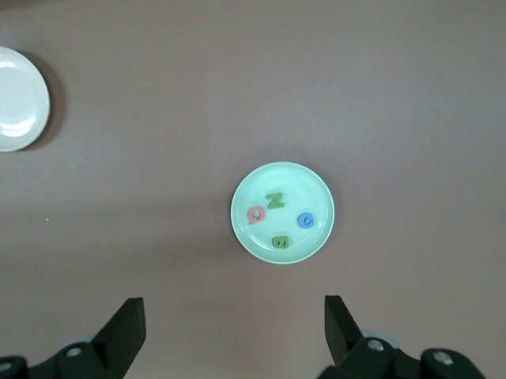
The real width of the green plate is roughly 0.198 metres.
